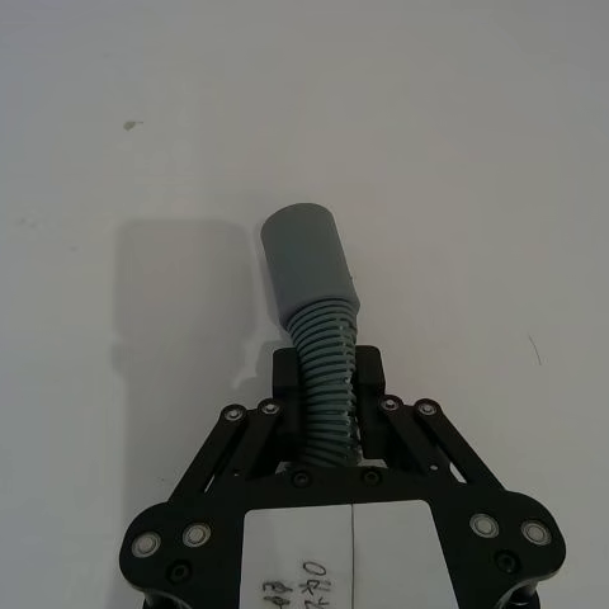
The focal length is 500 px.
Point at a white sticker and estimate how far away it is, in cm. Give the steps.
Pixel: (338, 550)
Opposite edges: (242, 555), (442, 555)
Span in pixels = 442 - 242 = 200 px
True span ≈ 3.9 cm
Depth = focal length * true span / span in pixels = 500 * 3.9 / 200 = 9.8 cm
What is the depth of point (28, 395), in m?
0.173
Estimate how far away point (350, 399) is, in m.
0.160
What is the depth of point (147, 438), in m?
0.167
